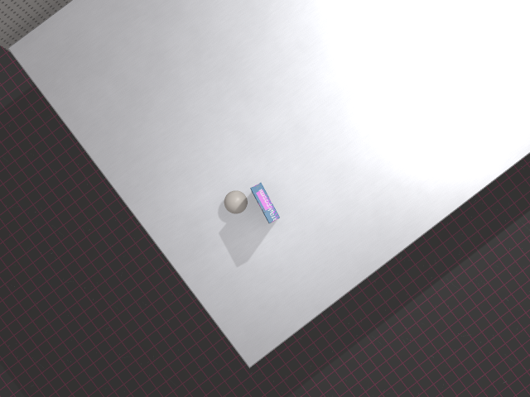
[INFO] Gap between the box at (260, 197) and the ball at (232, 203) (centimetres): 1.2
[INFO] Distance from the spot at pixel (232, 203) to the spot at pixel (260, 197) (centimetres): 9.4
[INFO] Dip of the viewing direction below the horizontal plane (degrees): 88
